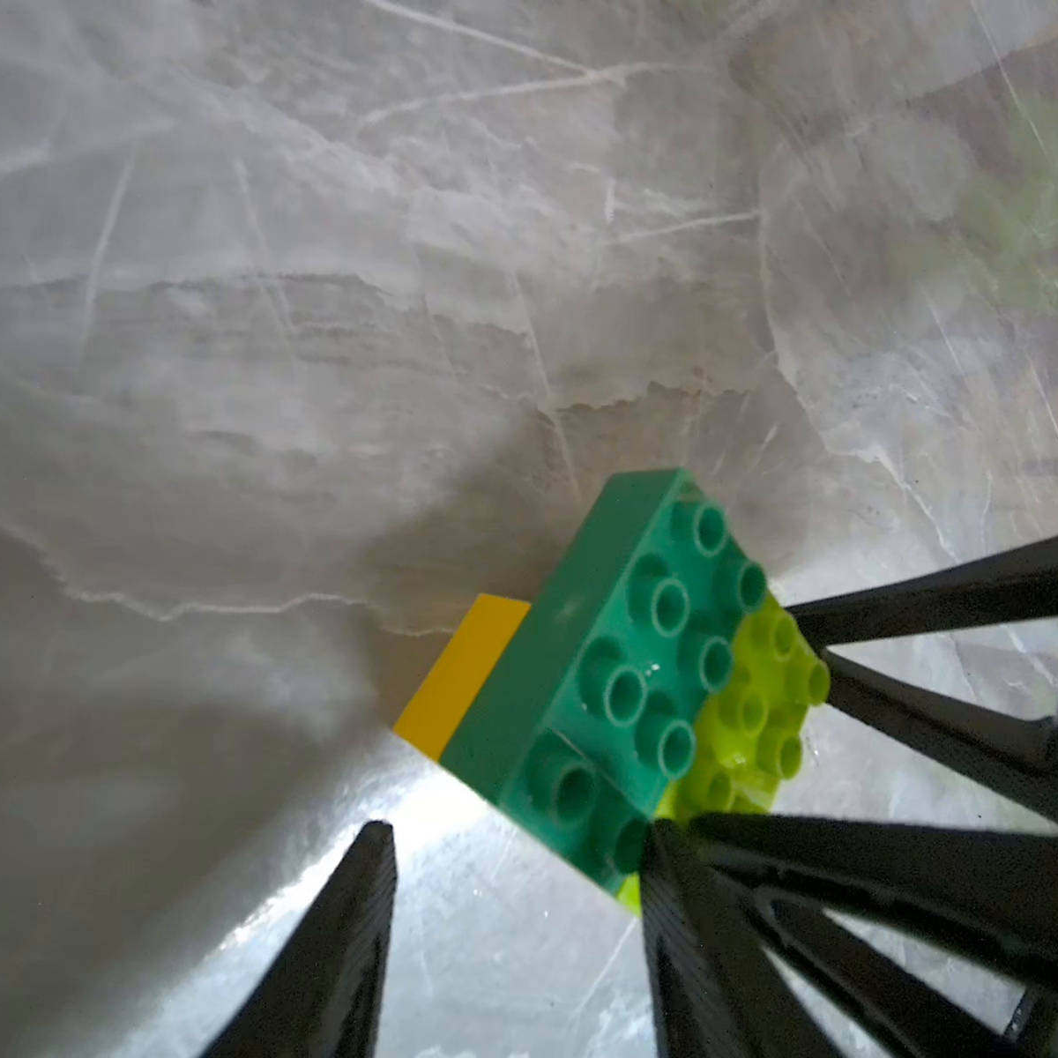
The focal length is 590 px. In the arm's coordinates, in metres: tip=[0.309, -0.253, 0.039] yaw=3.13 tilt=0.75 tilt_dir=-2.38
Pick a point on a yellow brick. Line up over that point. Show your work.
Yellow brick: pixel (461, 676)
Where the gripper would land: (426, 789)
Gap right in the image ≈ 0.002 m
Gap up in the image ≈ 0.024 m
Image right, in the arm's axes = (cos(yaw), sin(yaw)) = (cos(3.13), sin(3.13)) = (-1.000, 0.012)
Image up, in the arm's axes = (-sin(yaw), cos(yaw)) = (-0.012, -1.000)
Move = gap right * image right + gap up * image up = 0.002 * (-1.000, 0.012) + 0.024 * (-0.012, -1.000) = (-0.002, -0.024) m
Goal = tip + move = (0.309, -0.253) + (-0.002, -0.024) = (0.307, -0.277) m
Length of the move = sqrt((-0.002)^2 + (-0.024)^2) = 0.024 m
Lined up to begin with (within 0.02 m)? 0.024 >= 0.02, so no
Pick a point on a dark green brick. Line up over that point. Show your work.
Dark green brick: pixel (624, 676)
Where the gripper would land: (426, 789)
Gap right in the image ≈ 0.017 m
Gap up in the image ≈ 0.027 m
Image right, in the arm's axes = (cos(yaw), sin(yaw)) = (cos(3.13), sin(3.13)) = (-1.000, 0.012)
Image up, in the arm's axes = (-sin(yaw), cos(yaw)) = (-0.012, -1.000)
Move = gap right * image right + gap up * image up = 0.017 * (-1.000, 0.012) + 0.027 * (-0.012, -1.000) = (-0.017, -0.027) m
Goal = tip + move = (0.309, -0.253) + (-0.017, -0.027) = (0.292, -0.280) m
Length of the move = sqrt((-0.017)^2 + (-0.027)^2) = 0.032 m
Lined up to begin with (within 0.02 m)? 0.032 >= 0.02, so no
